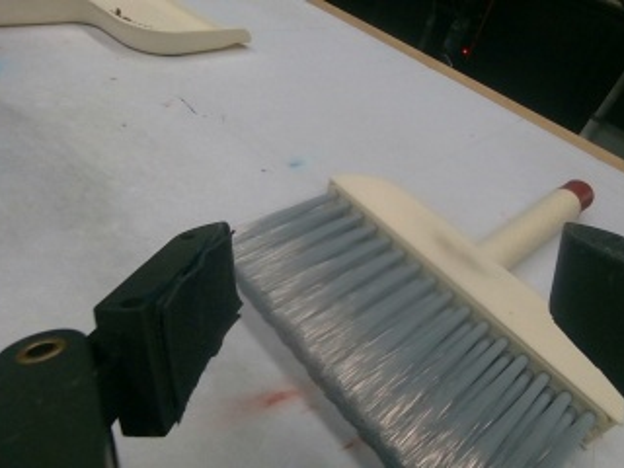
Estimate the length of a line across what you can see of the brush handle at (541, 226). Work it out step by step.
True size ≈ 2.1 cm
Edge pixels: (528, 208), (550, 238)
Size in pixels = sqrt((550 - 528)^2 + (238 - 208)^2) = 37 px
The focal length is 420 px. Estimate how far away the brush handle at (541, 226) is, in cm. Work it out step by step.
Distance from the camera = focal length * true size / size in pixels = 420 * 2.1 / 37 = 23.8 cm
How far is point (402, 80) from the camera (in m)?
0.413
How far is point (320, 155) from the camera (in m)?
0.273
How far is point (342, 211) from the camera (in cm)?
20.6
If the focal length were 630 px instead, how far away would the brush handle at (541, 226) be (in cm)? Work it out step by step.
Distance from the camera = focal length * true size / size in pixels = 630 * 2.1 / 37 = 35.8 cm
